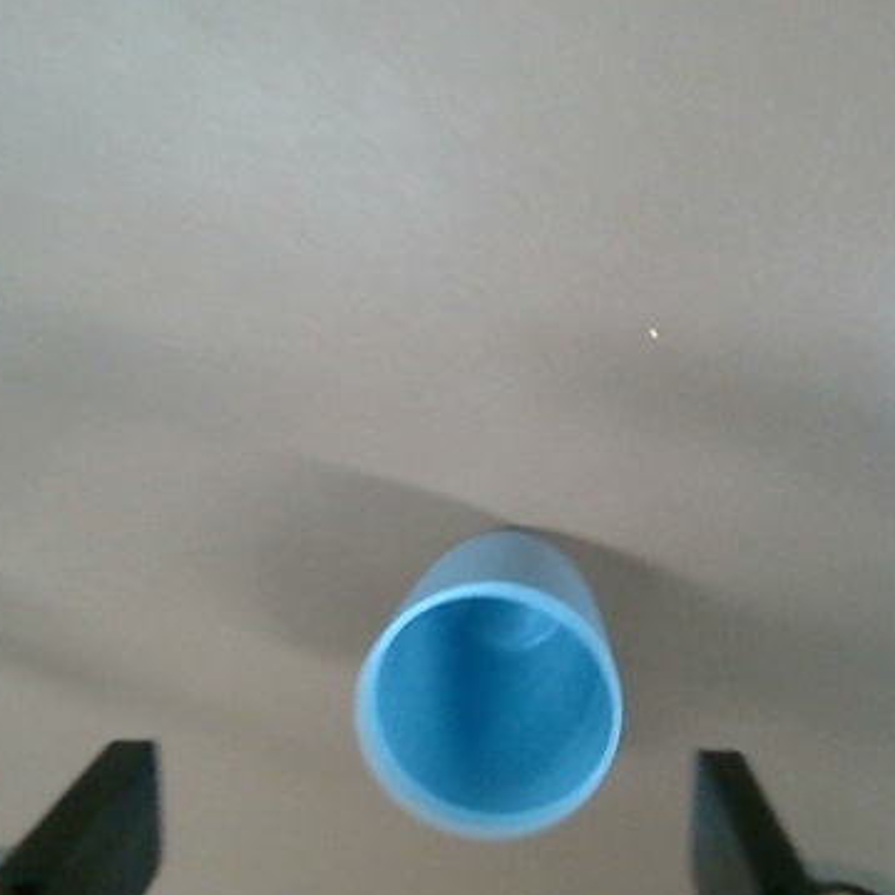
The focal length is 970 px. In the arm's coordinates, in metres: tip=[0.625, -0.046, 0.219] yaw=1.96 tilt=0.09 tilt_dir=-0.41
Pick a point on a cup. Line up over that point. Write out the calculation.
Cup: at (488, 687)
Where the gripper would land: (484, 576)
Gap right in the picture ≈ -0.004 m
Gap up in the picture ≈ -0.064 m
Picture right, in the arm's axes = (cos(yaw), sin(yaw)) = (cos(1.96), sin(1.96)) = (-0.379, 0.925)
Picture up, in the arm's axes = (-sin(yaw), cos(yaw)) = (-0.925, -0.379)
Move = gap right * picture right + gap up * picture up = -0.004 * (-0.379, 0.925) + (-0.064) * (-0.925, -0.379) = (0.061, 0.021) m
Goal = tip + move = (0.625, -0.046) + (0.061, 0.021) = (0.686, -0.025) m
Distance to move = sqrt(0.061^2 + 0.021^2) = 0.065 m
Lined up to begin with (within 0.02 m)? 0.065 >= 0.02, so no
